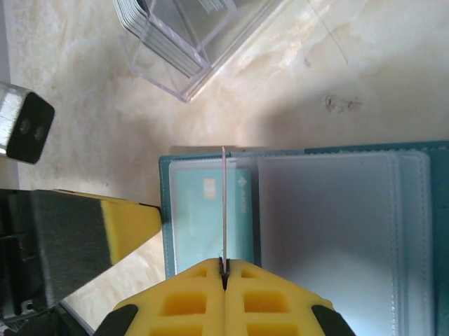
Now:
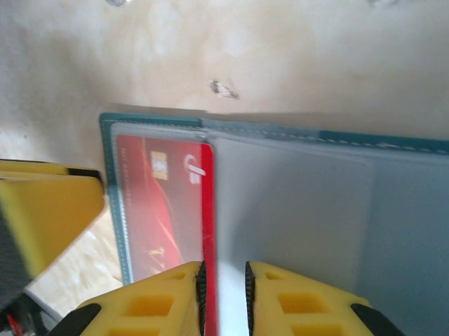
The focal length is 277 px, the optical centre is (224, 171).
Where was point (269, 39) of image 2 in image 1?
[275, 126]
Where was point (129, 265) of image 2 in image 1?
hidden
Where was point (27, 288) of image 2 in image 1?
[81, 317]
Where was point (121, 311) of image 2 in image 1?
on the gripper
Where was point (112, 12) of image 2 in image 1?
[181, 106]
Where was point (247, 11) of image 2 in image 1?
[262, 110]
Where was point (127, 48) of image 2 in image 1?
[188, 127]
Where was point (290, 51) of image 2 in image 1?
[287, 134]
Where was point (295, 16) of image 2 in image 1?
[290, 114]
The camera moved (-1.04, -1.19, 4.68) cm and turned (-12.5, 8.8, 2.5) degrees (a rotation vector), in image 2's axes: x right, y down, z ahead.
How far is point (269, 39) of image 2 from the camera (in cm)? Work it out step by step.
In image 1: (275, 126)
Lens distortion: small
Without the rotation = (275, 126) rotated by (12.5, -8.8, -2.5) degrees = (230, 60)
Parallax in x = 230 - 269 = -39 px
Pixels from centre = 230 - 224 = 6 px
Depth = (focal length * move right - pixels from centre * move ahead) / parallax = (277 * (-1.04) - 6 * 4.68) / (-39) = (-288.08 - 28.08) / (-39) = -316.16 / (-39) = 8.1 cm
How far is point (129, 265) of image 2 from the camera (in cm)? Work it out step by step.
In image 1: hidden, so can't triangulate
Depth by eye ~ 15.2 cm
